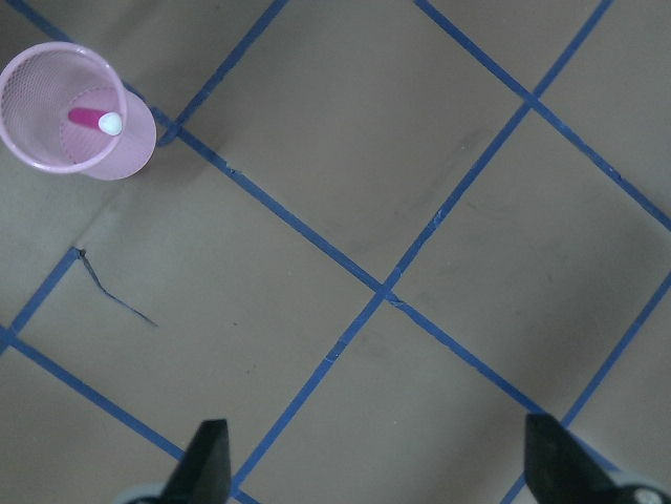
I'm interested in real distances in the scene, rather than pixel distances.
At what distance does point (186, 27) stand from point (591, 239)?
0.445 meters

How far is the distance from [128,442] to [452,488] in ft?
1.054

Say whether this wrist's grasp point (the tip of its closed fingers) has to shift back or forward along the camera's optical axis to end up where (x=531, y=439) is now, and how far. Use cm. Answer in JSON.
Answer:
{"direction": "back", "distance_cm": 2.0}

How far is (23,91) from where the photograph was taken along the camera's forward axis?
35.7 cm

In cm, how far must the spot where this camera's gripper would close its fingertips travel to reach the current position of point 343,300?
31.3

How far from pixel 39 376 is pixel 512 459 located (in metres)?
0.467

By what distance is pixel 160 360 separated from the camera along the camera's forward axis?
0.455 m

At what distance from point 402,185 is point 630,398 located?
0.334m

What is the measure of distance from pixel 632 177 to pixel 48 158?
0.542 meters

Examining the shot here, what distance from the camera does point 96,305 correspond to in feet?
1.461

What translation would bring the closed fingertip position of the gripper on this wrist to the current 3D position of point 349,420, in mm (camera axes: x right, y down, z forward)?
(0, 108, 320)

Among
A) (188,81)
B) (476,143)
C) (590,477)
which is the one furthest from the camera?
(476,143)

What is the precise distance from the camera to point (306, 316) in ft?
1.539

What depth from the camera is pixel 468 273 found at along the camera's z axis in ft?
1.594

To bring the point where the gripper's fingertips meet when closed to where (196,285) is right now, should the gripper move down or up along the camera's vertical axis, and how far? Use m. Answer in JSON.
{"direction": "up", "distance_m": 0.027}

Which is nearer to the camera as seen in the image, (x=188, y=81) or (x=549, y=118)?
(x=188, y=81)

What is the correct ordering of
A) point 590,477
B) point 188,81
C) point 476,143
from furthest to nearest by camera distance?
point 476,143, point 188,81, point 590,477

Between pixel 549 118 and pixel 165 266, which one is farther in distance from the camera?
pixel 549 118

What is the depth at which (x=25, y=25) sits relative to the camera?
42.6 cm

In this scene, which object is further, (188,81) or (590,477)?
(188,81)

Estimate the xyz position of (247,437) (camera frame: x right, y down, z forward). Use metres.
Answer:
(-0.086, 0.178, 0.468)

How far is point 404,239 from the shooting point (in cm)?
47.6

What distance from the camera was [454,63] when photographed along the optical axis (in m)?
0.473

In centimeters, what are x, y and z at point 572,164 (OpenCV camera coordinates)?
(23.8, -8.9, 49.3)

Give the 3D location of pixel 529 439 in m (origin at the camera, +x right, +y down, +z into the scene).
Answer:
(0.055, 0.054, 0.140)

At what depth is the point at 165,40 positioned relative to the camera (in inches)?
17.31

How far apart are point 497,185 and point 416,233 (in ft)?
0.311
